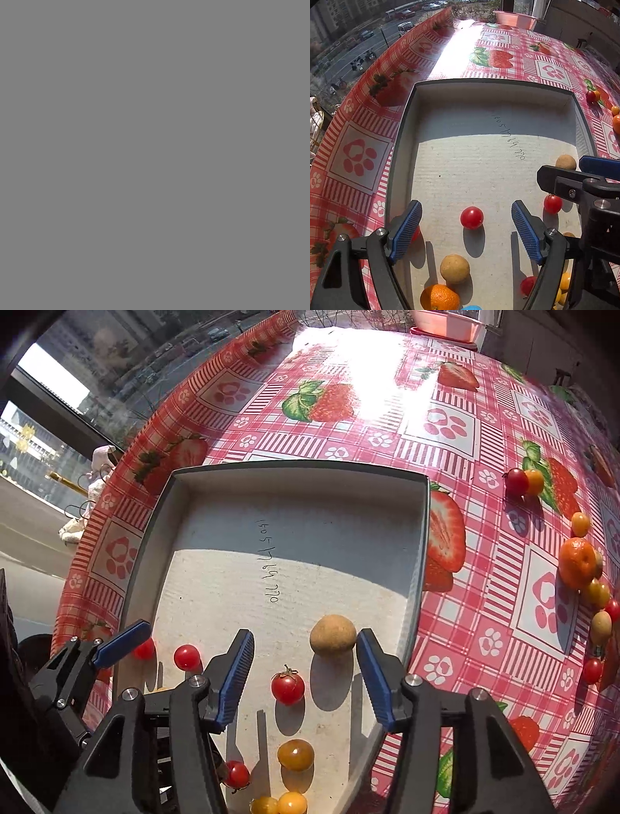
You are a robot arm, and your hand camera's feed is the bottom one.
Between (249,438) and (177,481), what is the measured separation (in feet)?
0.28

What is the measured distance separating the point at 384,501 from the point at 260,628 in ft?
0.38

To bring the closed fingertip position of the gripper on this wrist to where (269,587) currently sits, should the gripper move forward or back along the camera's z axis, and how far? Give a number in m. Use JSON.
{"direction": "forward", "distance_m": 0.029}

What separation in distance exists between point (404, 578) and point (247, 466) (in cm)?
13.0

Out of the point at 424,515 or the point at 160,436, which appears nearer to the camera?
the point at 424,515

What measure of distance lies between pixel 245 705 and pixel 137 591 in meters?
0.13

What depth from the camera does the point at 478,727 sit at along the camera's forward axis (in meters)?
0.05

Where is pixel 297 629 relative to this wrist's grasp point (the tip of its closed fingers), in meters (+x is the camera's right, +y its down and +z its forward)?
(-0.005, -0.002, 0.017)

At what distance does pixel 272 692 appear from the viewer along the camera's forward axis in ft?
0.42

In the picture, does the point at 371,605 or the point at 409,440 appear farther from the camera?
the point at 409,440

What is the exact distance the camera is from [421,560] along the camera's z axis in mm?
109

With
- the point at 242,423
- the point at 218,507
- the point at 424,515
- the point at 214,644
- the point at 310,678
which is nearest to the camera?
the point at 424,515

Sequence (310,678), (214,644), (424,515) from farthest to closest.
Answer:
(214,644), (310,678), (424,515)

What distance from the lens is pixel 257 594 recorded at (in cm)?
16.0

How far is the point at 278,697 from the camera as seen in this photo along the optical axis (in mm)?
126

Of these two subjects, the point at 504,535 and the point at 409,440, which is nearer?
the point at 504,535

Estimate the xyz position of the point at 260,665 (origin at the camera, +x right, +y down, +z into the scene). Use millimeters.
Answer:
(-29, 60, 148)

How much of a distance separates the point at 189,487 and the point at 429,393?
0.858 feet

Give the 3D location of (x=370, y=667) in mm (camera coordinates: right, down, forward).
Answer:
(27, 38, 90)

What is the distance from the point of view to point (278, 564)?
16.0 centimetres

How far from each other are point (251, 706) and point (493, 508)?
0.23 m

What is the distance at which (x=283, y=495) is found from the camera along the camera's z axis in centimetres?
17.0

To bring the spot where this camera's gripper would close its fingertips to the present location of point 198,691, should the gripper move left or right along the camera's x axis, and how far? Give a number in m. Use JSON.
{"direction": "left", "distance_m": 0.038}

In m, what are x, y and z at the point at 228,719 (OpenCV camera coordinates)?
(-0.026, 0.050, 0.069)

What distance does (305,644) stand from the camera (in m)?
0.14

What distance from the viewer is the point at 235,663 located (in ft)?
0.29

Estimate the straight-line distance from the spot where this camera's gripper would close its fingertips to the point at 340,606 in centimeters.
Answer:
3.0
